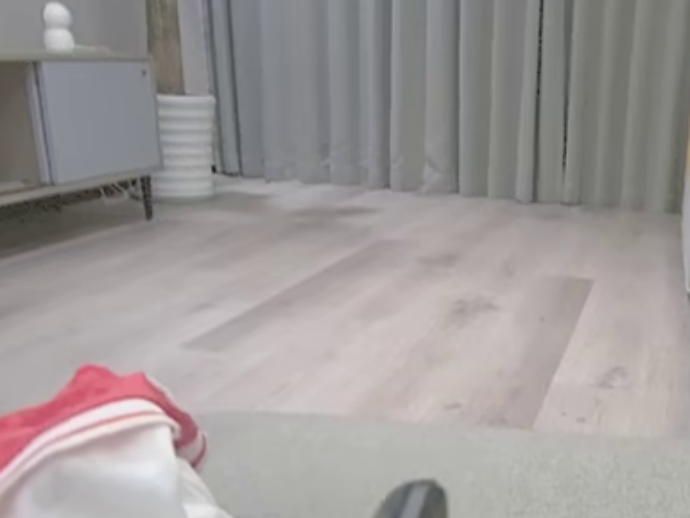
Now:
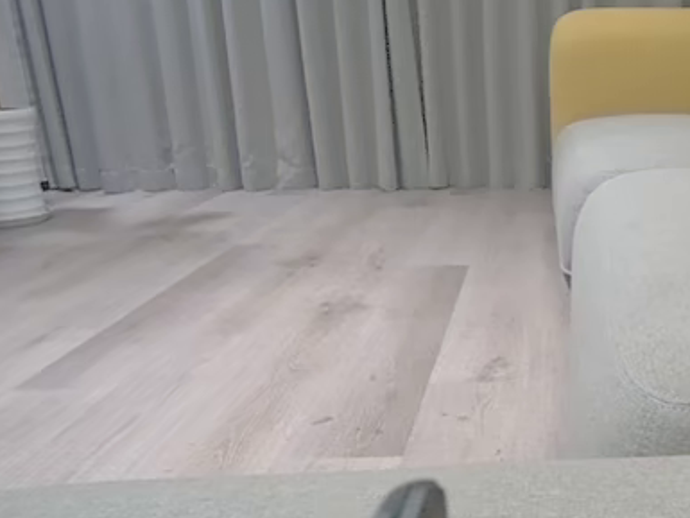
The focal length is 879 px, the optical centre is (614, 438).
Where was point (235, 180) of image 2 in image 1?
[383, 179]
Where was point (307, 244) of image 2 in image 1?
[445, 245]
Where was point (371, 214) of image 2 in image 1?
[507, 223]
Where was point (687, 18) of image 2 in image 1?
out of view
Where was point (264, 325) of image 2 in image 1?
[403, 314]
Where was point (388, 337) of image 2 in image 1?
[516, 338]
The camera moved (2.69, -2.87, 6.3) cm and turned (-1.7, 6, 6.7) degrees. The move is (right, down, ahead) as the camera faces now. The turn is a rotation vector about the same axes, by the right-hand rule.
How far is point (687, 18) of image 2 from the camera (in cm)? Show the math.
Match in image 1: out of view, so can't triangulate
Depth by eye ≈ 270.2 cm
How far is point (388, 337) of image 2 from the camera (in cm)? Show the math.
Match in image 1: (516, 338)
Lens distortion: small
Corrected for the turn = (516, 338) rotated by (1.7, -6, -6.7) degrees = (408, 327)
Parallax in x = 408 − 388 = 20 px
Pixels from centre = 408 − 614 = -206 px
Depth = (focal length × move right − pixels from centre × move ahead) ÷ parallax = (879 × 2.69 − (-206) × 6.3) ÷ 20 = (2364.51 − (-1297.8)) ÷ 20 = 3662.31 ÷ 20 = 183.1 cm
